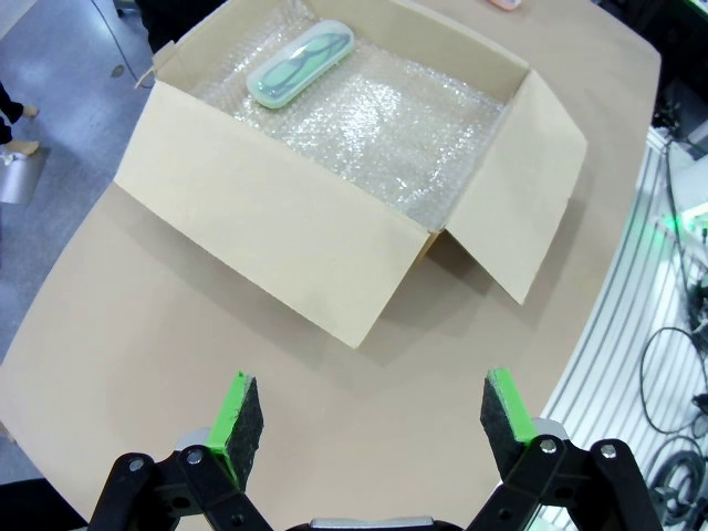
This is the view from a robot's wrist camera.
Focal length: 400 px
depth check: the spot at pixel [417, 363] vs the spot at pixel [477, 222], which is farther
the spot at pixel [417, 363]
Along the camera's optical axis, how much farther is the spot at pixel [94, 76] than the box at [266, 238]?
130.5 cm
Which of the spot at pixel [422, 469] or the spot at pixel [700, 274] is the shorter distance from the camera?
the spot at pixel [422, 469]
How far from the camera would you say the spot at pixel [30, 89] is?
167.2 cm
Along the viewing direction, how far away is the spot at pixel [378, 181]?
44.4 cm
